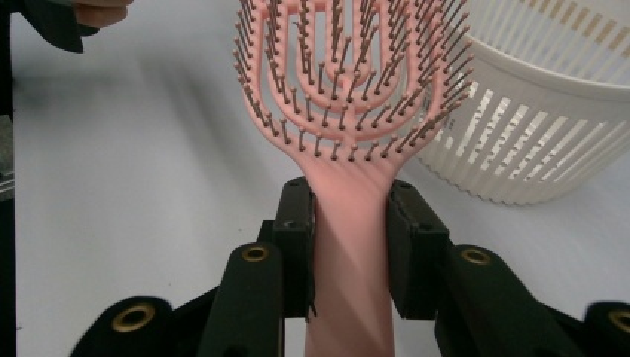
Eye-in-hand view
Of the point at (578, 237) and the point at (94, 155), the one in front from the camera's view is the point at (578, 237).
Of the point at (37, 231) and the point at (608, 148), the one in front from the camera's view is the point at (608, 148).
Of the point at (525, 293) and the point at (443, 87), the one in front from the camera's view is the point at (525, 293).
